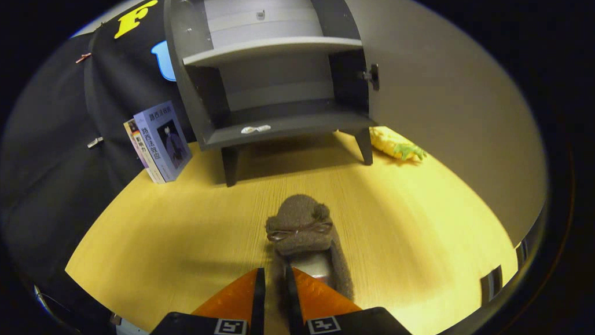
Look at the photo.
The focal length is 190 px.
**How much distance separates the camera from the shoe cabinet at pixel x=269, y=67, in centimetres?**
49.3

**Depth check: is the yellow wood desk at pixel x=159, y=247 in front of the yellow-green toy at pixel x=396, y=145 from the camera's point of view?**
yes

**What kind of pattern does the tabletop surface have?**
Light wood grain

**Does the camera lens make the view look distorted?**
Yes, it has a fisheye look with curved, dark edges.

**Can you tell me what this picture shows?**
A gripper with orange and black fingers reaches toward a brown fuzzy object on a wooden table, with a small open cabinet, books and a yellow-green item behind it.

